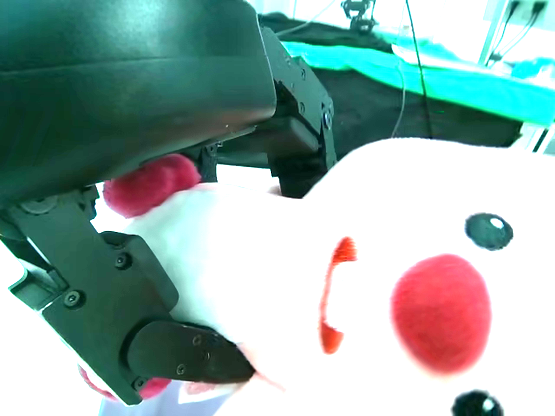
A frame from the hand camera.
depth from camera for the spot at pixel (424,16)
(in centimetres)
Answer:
176.4 centimetres
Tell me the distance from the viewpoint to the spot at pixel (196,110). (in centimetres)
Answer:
6.8 centimetres
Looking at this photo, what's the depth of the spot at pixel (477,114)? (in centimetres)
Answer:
73.2 centimetres
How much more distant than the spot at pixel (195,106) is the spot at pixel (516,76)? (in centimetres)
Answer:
101.4 centimetres
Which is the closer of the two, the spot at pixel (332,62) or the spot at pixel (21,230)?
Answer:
the spot at pixel (21,230)
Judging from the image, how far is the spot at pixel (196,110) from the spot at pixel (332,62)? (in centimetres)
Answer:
67.2 centimetres
